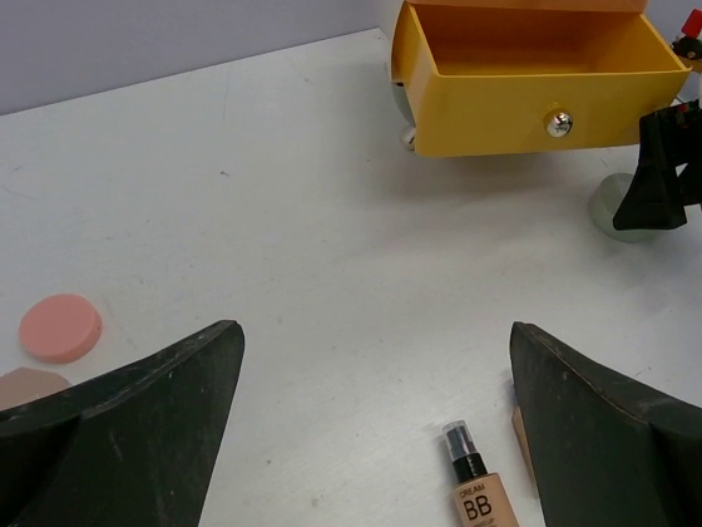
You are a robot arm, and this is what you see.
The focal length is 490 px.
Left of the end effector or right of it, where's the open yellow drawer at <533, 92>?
right
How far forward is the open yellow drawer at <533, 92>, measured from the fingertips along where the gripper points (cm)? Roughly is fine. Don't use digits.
twenty-seven centimetres
